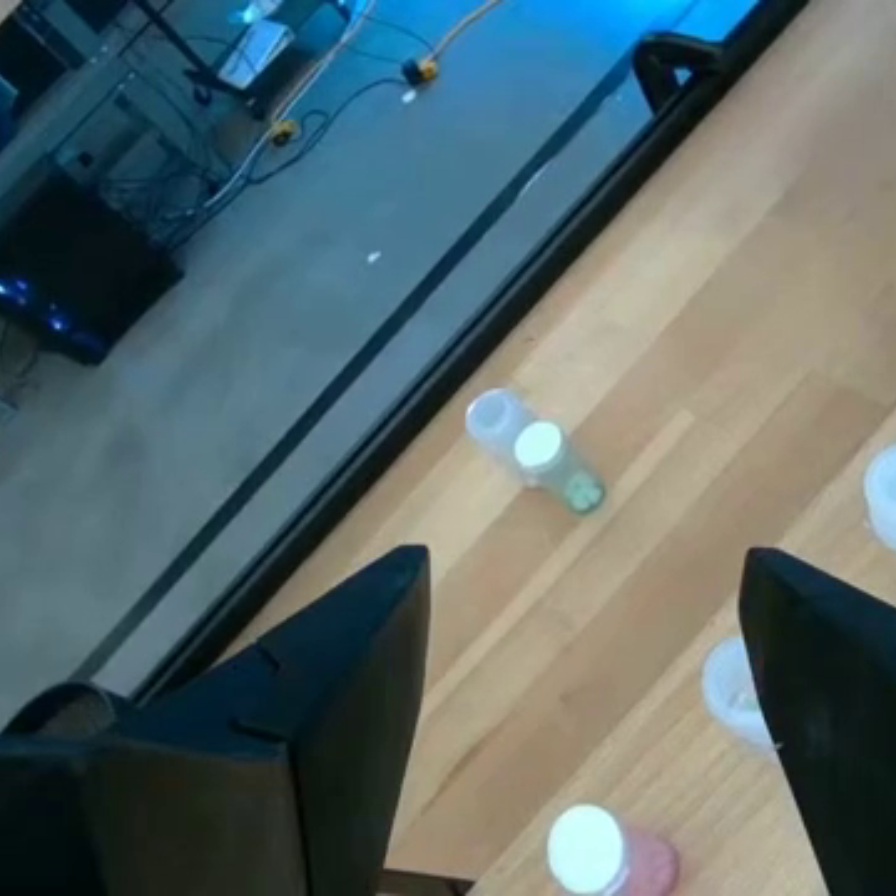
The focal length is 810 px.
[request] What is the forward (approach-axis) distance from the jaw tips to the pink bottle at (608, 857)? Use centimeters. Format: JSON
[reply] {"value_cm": 9.9}
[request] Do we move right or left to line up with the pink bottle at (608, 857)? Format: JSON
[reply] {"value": "right"}
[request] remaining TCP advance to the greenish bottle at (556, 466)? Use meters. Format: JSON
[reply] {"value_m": 0.291}
